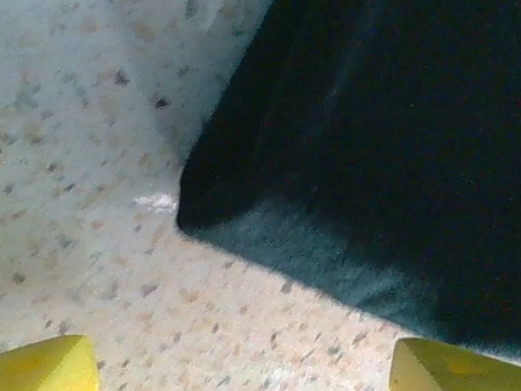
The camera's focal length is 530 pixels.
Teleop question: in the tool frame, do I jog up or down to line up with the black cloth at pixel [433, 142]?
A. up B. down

A.

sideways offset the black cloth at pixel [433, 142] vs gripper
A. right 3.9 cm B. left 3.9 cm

A.

